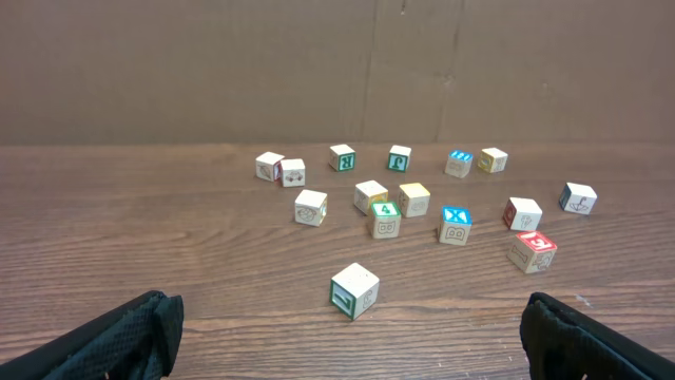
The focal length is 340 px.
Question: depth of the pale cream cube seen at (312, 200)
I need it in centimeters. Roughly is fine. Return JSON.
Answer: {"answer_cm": 40}

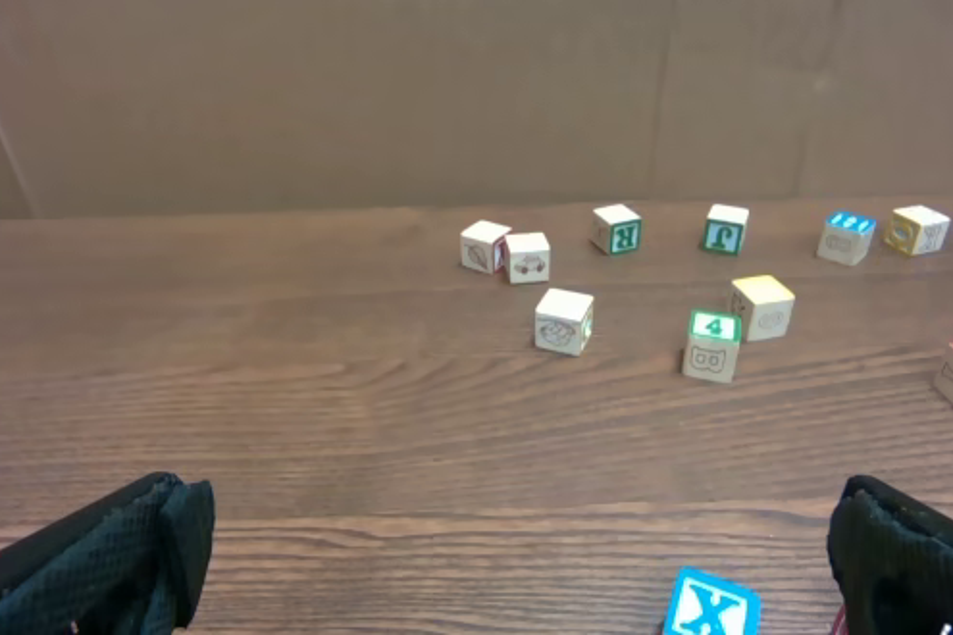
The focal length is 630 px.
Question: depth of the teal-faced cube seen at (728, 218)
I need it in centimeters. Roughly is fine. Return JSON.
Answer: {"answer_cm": 51}

